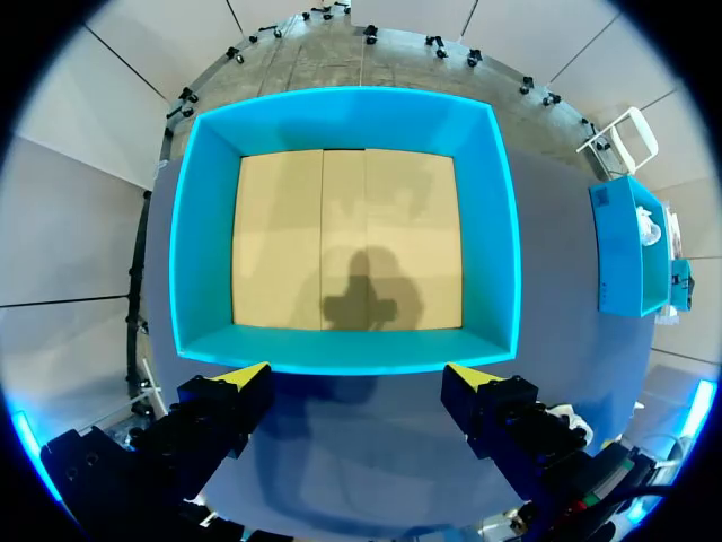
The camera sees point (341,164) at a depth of 33.9 centimetres.
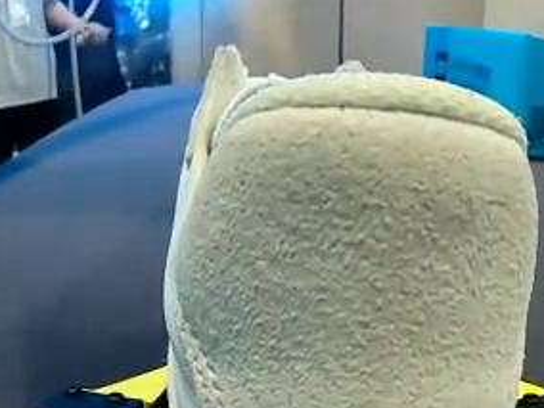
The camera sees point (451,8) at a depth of 157.4 centimetres.
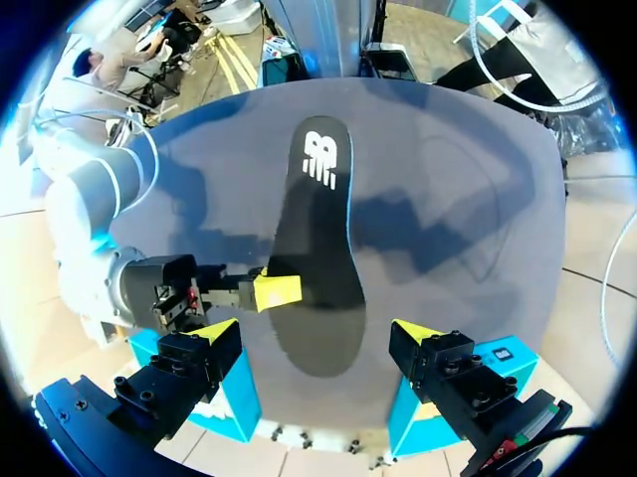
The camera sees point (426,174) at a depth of 36.8 centimetres.
